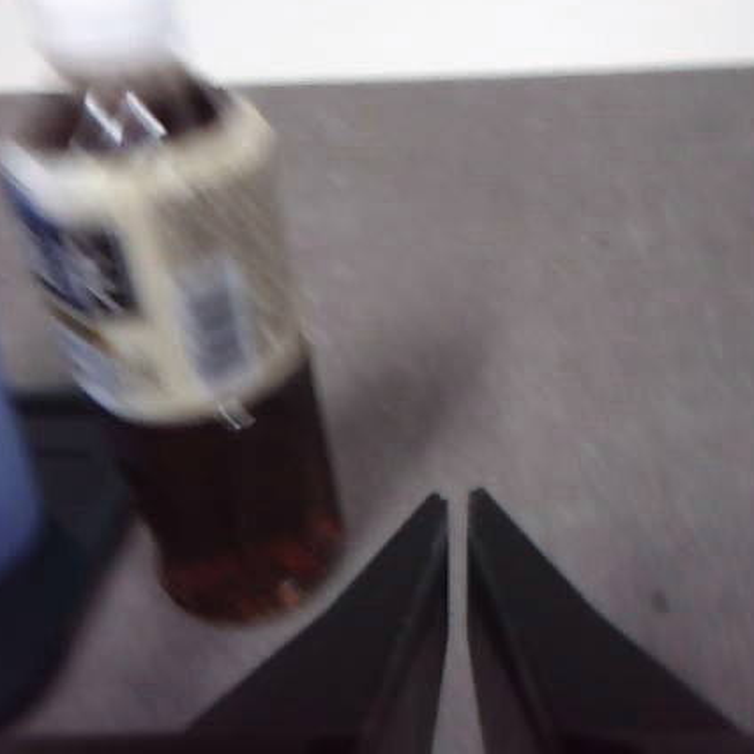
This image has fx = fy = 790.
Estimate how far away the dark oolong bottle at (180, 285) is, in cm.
19.9
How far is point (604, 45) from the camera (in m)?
0.670
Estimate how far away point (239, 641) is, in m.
0.264
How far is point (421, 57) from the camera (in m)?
0.684
